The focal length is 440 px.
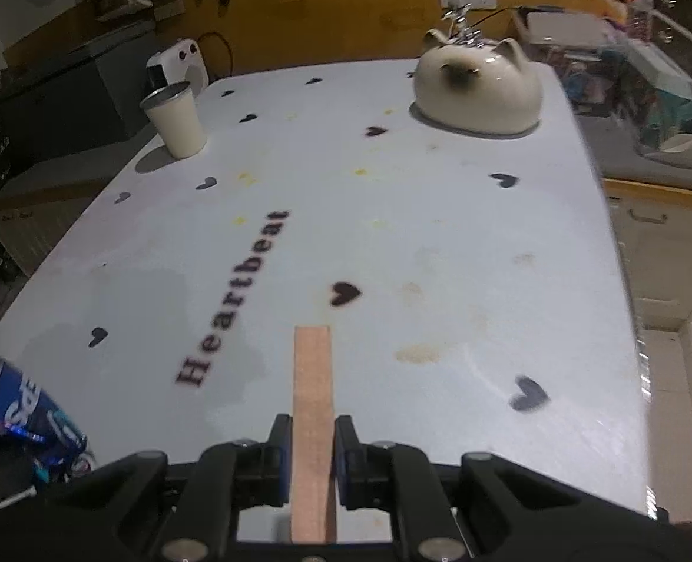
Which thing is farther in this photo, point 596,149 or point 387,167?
point 596,149

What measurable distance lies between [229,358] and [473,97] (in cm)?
40.1

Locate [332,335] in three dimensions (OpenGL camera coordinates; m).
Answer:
(-0.010, -0.042, -0.340)

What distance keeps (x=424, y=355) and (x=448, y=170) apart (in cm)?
24.4

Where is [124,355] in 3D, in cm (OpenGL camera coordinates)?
(-20.3, -6.6, -36.2)

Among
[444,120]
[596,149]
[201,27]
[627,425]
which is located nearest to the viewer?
[627,425]

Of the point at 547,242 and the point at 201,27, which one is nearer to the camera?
the point at 547,242

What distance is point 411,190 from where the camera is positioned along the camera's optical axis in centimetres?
45.3

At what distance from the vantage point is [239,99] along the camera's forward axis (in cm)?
74.6

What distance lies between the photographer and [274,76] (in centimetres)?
80.2

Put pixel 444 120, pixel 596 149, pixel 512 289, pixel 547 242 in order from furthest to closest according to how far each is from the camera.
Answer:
pixel 596 149 > pixel 444 120 > pixel 547 242 > pixel 512 289

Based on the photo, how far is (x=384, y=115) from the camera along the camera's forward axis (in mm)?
589

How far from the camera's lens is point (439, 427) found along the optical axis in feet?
0.888

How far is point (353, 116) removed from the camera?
60.1 cm

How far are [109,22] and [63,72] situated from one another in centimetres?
35.8

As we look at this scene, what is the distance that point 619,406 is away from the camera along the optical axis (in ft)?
0.823

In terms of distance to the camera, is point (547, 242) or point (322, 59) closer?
point (547, 242)

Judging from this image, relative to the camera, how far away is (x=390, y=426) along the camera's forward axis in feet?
0.911

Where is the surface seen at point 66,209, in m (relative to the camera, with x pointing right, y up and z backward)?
(-0.998, 0.280, -1.337)

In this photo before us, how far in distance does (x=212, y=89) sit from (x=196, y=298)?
0.620 m

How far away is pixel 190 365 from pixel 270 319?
7.8 cm

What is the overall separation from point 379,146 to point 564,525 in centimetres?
51.7

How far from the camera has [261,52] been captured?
1356mm
